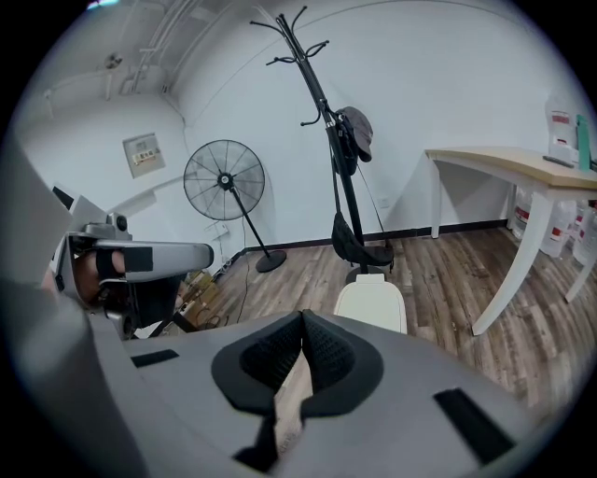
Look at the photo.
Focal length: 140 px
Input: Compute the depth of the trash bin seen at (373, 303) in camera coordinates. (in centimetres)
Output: 40.8 cm, roughly.
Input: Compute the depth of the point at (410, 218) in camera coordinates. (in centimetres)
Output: 110.4 cm, roughly.
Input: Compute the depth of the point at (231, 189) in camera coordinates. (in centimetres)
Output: 131.7 cm, roughly.
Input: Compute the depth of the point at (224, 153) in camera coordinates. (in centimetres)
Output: 113.9 cm, roughly.
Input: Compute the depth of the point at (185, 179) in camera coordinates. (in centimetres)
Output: 106.0 cm, roughly.
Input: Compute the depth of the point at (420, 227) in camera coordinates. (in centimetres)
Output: 110.1 cm, roughly.
